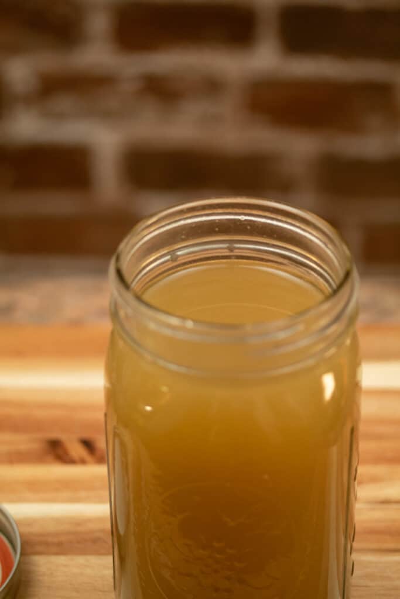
Prompt: Who is nearer to the camera, the jar rim or the jar opening? Tell me briefly.
Response: Should be the jar rim.

Prompt: Camera-to-pixel 13,421 range? Tell me briefly.
Response: Looks like 24.1 in.

Prompt: How far off is pixel 159,385 from whoever took this picture? Tell me briefly.
Response: 17.9 in or so.

Prompt: At what distance from the camera does pixel 252,492 appear? Tell me briefly.
Response: About 18.0 in from the camera.

